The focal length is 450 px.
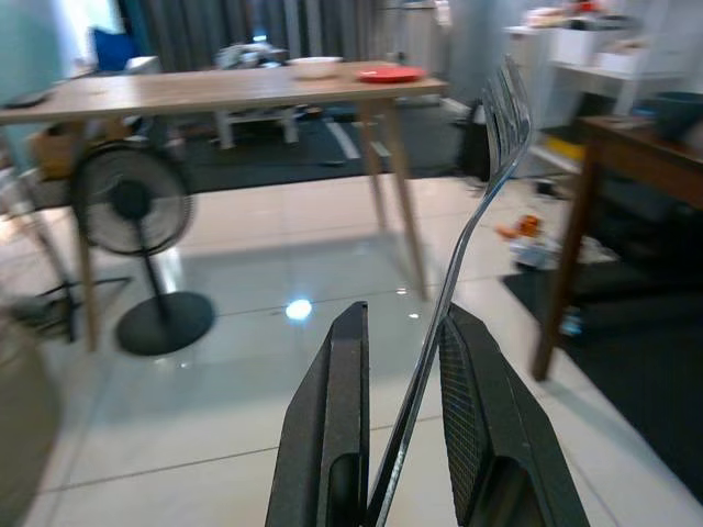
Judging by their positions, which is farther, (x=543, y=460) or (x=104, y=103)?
(x=104, y=103)

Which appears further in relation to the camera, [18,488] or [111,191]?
[111,191]

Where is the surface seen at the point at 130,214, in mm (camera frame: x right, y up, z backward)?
(-576, 111, -1146)

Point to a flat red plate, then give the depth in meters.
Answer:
(391, 75), 1.131 meters

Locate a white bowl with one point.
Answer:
(315, 66)

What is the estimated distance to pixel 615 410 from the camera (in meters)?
1.028

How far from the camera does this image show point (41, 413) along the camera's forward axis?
0.941 m

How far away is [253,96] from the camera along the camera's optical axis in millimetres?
1036

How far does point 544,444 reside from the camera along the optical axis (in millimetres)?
68

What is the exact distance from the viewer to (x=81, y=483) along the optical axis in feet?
2.970

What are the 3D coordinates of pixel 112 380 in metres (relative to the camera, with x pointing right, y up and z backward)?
(-0.626, -0.320, -1.152)

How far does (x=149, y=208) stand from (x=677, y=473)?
4.385 feet

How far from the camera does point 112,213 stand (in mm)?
1138

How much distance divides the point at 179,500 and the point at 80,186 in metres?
0.761

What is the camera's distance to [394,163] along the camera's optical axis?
124.6cm

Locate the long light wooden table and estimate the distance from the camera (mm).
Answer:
(197, 94), 1084 mm

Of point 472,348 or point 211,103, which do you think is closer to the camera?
point 472,348

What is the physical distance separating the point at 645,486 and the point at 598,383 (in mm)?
265

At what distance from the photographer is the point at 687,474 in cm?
88.7

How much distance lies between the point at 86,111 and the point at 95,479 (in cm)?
77.3

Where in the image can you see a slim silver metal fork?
(455, 265)

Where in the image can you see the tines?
(503, 110)
